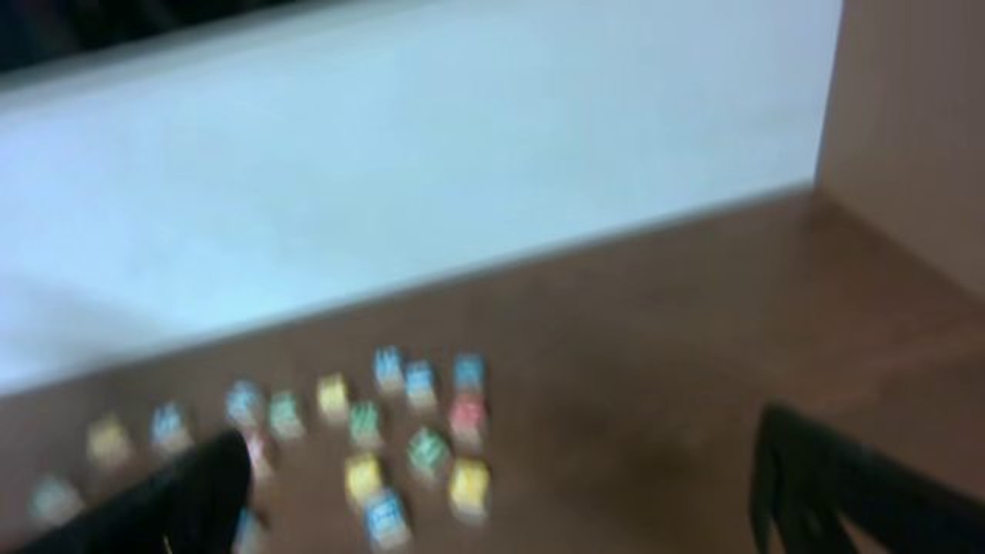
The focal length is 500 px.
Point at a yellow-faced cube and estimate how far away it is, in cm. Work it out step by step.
Pixel: (470, 474)
Edge pixels: (450, 485), (488, 490)
Apparent span = √((488 - 450)² + (490 - 485)²) = 38 px
True span ≈ 3.6 cm
Distance = focal length · true span / apparent span = 500 · 3.6 / 38 = 47.4 cm
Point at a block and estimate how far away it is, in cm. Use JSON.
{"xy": [333, 390], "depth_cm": 57.7}
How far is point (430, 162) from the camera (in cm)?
63.6
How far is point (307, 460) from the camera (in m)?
0.545
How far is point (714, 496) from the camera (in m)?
0.438
